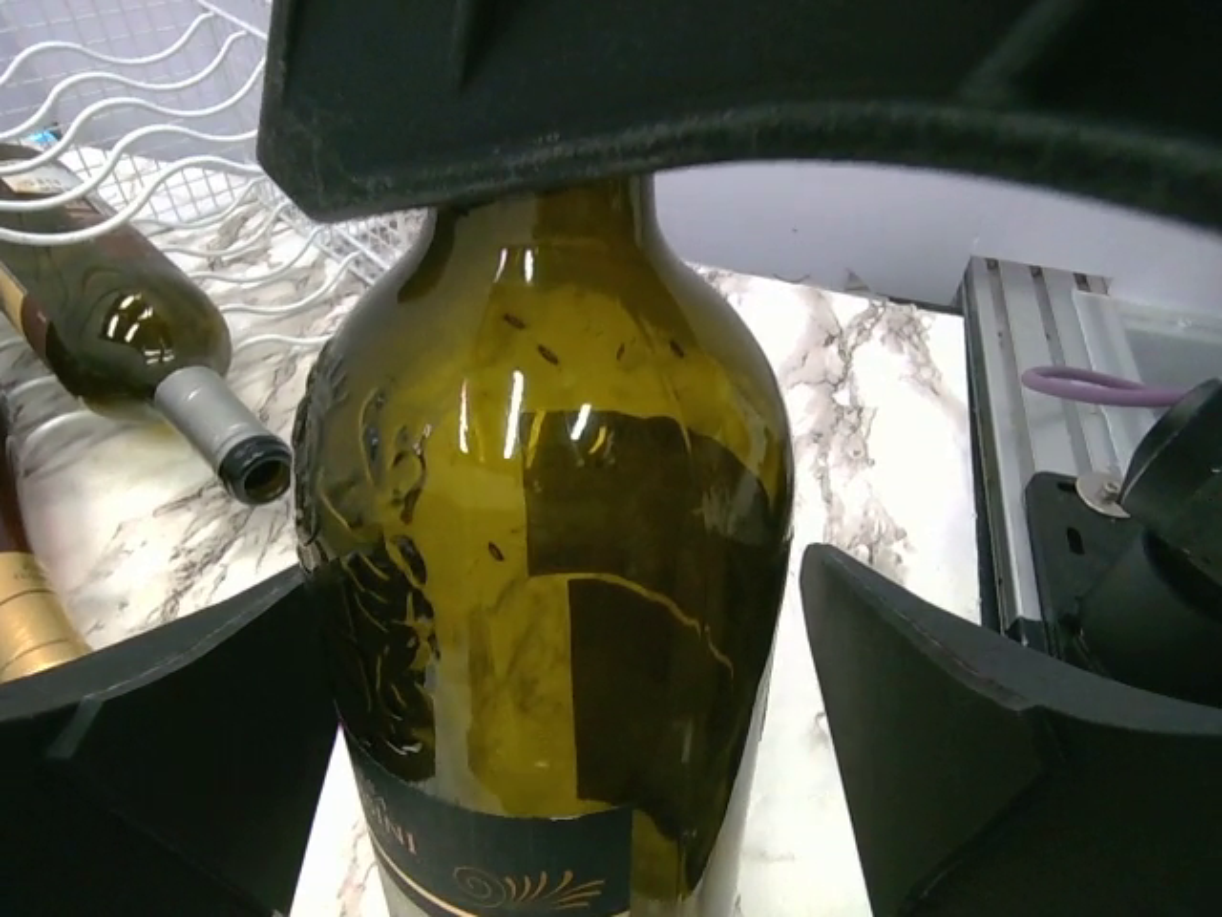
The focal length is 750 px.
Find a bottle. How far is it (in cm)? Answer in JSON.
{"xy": [545, 488], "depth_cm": 8.1}
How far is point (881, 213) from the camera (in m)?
0.510
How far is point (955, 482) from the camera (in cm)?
37.5
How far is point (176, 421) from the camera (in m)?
0.308
